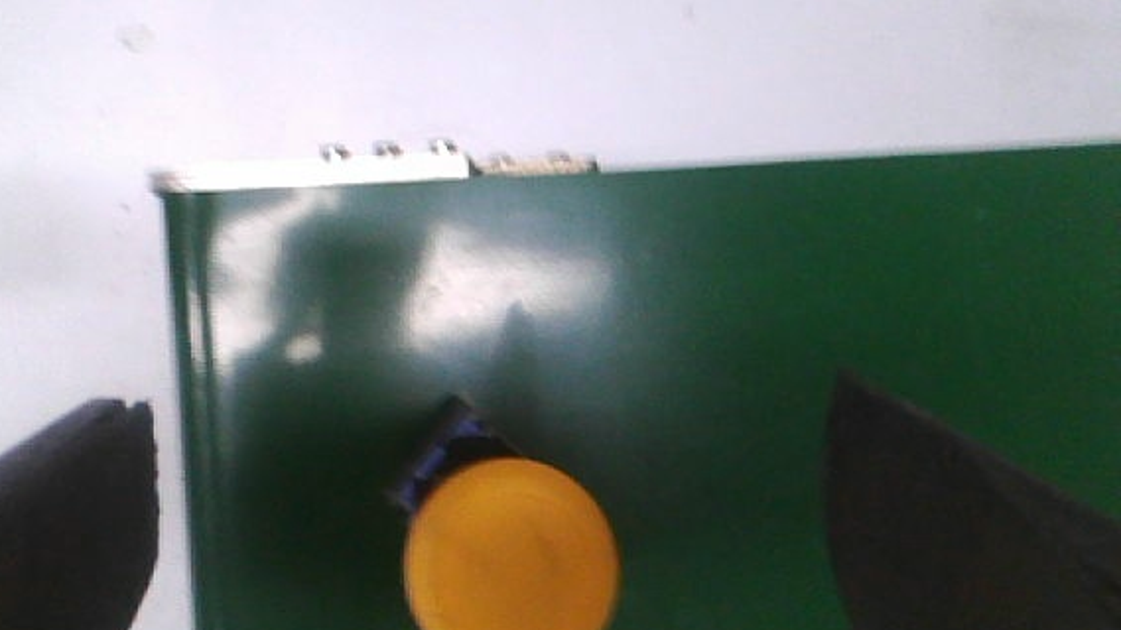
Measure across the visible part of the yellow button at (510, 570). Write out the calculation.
Actual size: about 3.6 cm
Edge pixels: (404, 570), (617, 570)
Apparent size = 617 - 404 = 213 px
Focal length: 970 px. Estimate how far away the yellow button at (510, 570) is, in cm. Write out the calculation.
Depth = focal length * actual size / apparent size = 970 * 3.6 / 213 = 16.4 cm
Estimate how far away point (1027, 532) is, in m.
0.081
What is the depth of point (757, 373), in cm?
25.3
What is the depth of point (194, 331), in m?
0.238
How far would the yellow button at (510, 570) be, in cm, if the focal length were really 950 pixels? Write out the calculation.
Depth = focal length * actual size / apparent size = 950 * 3.6 / 213 = 16.1 cm
